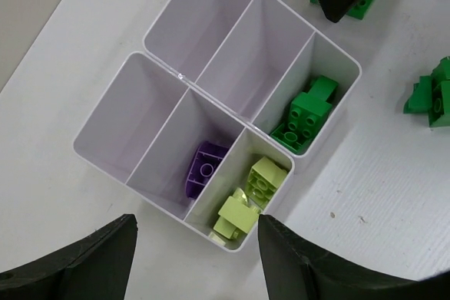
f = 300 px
<question>Lateral offset direction of the white tray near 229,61 relative to the TCP: left or right?</question>
<answer>right</answer>
<question>Does the end effector need a leftward or rightward shift to align with the green lego near 266,176?</question>
<answer>right</answer>
<question>i need the depth for the green lego near 266,176</question>
<answer>approx. 27.3 cm</answer>
<question>Looking down the gripper's axis, how far ahead of the tips is the white tray?</question>
<answer>approx. 16.2 cm</answer>
